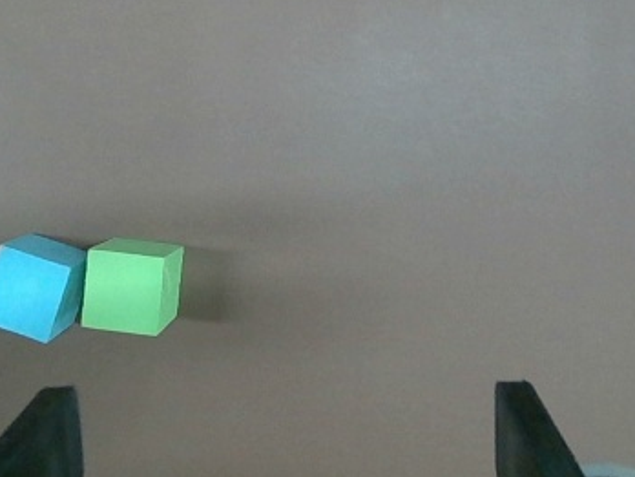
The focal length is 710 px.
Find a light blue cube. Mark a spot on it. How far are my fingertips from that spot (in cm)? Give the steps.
Where the fingertips would meet: pixel (289, 393), depth ≈ 16.4 cm
Light blue cube: pixel (33, 293), depth ≈ 53.5 cm
Ahead = object depth - fingertip depth = 53.5 - 16.4 = 37.1 cm
Right of the fingertips ≈ -21.9 cm
Down from the fingertips ≈ 6.0 cm
Total distance = √(ahead² + right² + down²) = √(37.1² + (-21.9)² + 6.0²) = 43.5 cm
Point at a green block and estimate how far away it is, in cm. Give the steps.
Location: (132, 275)
Edges: (86, 281), (177, 291)
Apparent size = √((177 - 86)² + (291 - 281)²) = 92 px
Actual size ≈ 6.9 cm
Depth = focal length · actual size / apparent size = 710 · 6.9 / 92 = 53.2 cm
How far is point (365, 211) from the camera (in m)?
0.59
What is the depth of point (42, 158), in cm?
59.4
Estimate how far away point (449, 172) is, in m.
0.59
